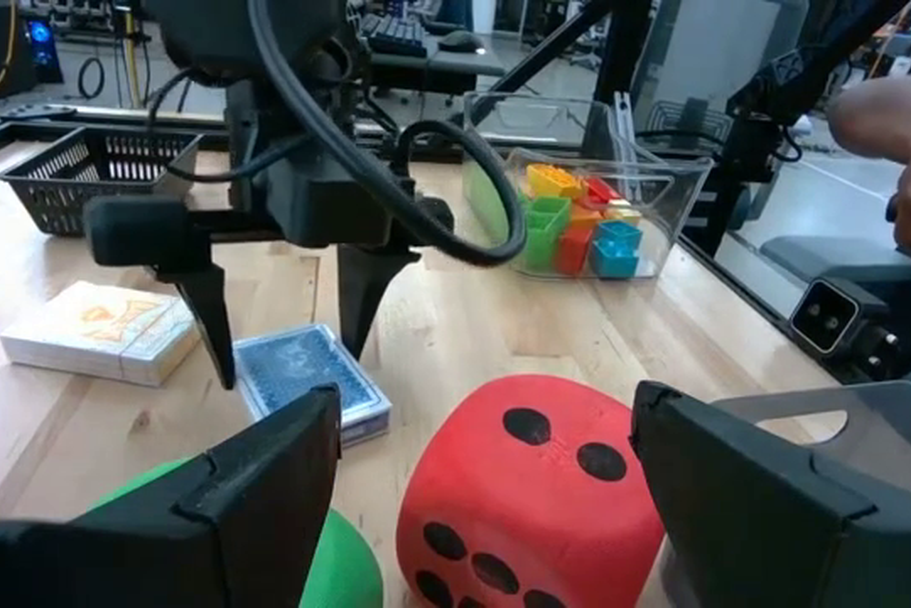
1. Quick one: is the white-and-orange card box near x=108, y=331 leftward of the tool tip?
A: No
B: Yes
B
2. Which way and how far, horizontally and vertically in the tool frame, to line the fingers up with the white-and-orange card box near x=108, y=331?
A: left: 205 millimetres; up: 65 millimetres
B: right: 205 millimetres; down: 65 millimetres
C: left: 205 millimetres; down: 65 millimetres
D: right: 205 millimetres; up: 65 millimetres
C
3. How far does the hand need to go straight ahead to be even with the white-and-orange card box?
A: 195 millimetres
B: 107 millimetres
A
